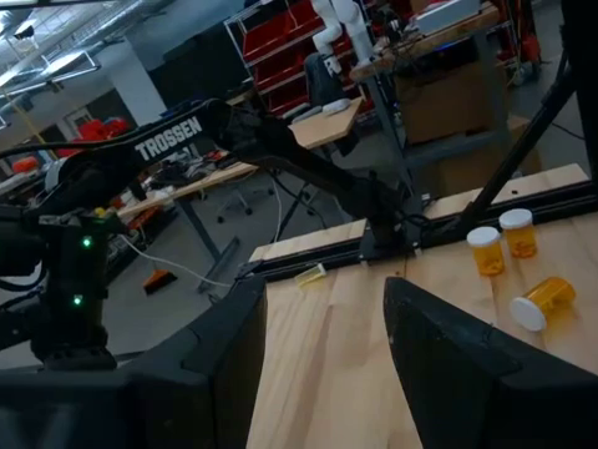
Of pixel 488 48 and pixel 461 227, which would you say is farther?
pixel 488 48

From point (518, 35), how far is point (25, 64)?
563.3cm

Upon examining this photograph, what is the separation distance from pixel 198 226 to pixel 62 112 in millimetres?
3311

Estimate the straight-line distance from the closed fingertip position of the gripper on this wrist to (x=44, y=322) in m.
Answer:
0.372

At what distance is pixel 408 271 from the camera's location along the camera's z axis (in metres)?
0.736

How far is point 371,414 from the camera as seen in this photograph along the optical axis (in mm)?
508

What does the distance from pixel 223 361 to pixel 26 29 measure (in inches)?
244.49

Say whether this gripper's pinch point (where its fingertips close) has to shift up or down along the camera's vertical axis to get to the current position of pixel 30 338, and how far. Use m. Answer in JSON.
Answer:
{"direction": "down", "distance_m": 0.087}

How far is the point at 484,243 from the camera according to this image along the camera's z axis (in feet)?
2.002

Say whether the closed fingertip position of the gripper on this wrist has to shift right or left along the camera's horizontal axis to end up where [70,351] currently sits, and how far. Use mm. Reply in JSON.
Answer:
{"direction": "left", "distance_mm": 225}

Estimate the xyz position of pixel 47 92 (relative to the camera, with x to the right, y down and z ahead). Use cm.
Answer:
(-326.2, -170.7, 517.2)

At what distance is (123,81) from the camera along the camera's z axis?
5181 millimetres

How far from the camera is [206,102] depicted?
1.665ft

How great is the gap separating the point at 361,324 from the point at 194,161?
2518mm

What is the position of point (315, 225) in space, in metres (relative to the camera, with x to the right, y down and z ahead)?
(0.127, 0.005, 3.104)

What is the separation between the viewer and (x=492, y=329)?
0.247 feet

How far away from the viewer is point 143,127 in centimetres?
45.6

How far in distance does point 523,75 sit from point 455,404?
4335 millimetres

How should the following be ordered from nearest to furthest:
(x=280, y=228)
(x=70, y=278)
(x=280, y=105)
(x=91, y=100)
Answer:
(x=70, y=278), (x=280, y=228), (x=280, y=105), (x=91, y=100)

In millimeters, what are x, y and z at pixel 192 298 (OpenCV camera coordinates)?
(-799, 555, 3006)

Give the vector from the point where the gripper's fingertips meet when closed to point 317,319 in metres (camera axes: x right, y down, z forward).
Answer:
(0.023, 0.151, 0.616)

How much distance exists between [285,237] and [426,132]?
131.5cm

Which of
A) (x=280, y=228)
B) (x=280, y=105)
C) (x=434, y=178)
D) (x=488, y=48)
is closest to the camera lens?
(x=488, y=48)

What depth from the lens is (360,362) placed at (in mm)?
593

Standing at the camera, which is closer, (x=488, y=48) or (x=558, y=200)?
(x=558, y=200)

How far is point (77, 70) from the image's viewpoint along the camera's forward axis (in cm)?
521.8

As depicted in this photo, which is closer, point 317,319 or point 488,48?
point 317,319
